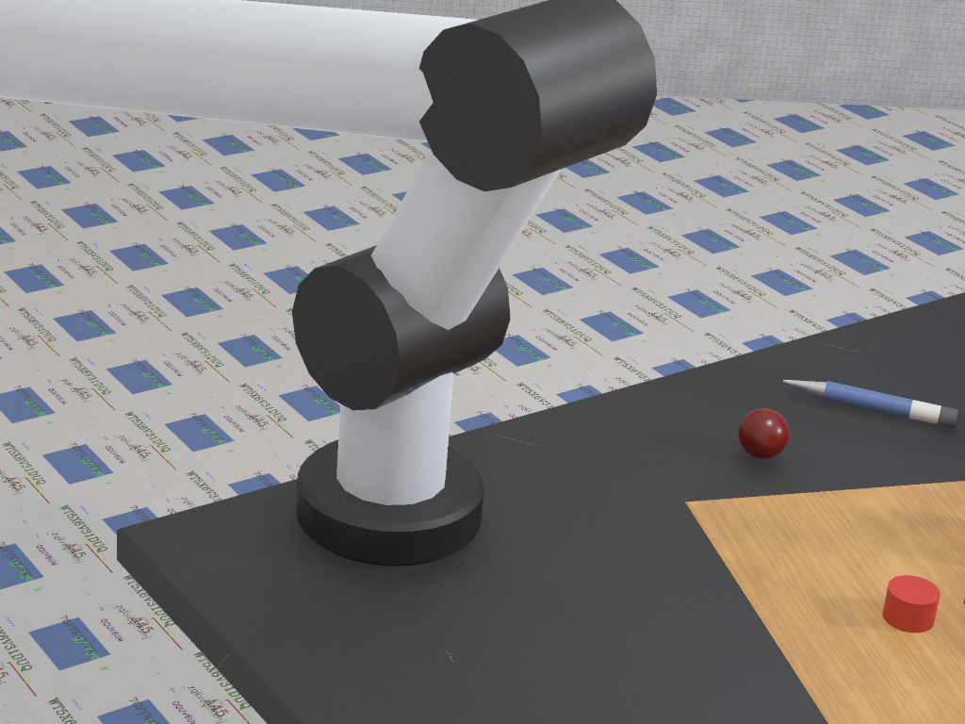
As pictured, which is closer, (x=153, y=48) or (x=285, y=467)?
(x=153, y=48)

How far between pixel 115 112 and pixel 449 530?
8.599ft

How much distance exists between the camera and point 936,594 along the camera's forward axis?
1406mm

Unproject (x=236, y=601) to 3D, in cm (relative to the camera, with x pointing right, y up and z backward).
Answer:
(-16.5, -16.1, -137.6)

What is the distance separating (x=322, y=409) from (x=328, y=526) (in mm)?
1516

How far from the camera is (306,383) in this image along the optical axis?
3003 mm

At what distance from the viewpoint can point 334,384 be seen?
1393 mm

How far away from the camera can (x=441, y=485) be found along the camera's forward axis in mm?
1455

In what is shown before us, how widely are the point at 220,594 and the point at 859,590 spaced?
1.466 feet

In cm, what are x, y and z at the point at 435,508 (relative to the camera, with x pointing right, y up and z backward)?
(-3.3, -10.2, -143.4)

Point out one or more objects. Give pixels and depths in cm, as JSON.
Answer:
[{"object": "marker", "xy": [880, 402], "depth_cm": 167.8}]

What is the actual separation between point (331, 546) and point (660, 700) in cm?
26.3

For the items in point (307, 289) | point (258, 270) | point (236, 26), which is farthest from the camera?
point (258, 270)

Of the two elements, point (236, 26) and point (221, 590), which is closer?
point (236, 26)

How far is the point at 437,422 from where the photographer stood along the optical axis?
1418mm

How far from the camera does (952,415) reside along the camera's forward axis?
5.456 ft

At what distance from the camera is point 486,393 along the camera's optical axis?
9.897 ft

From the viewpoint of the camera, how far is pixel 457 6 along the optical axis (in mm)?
4087
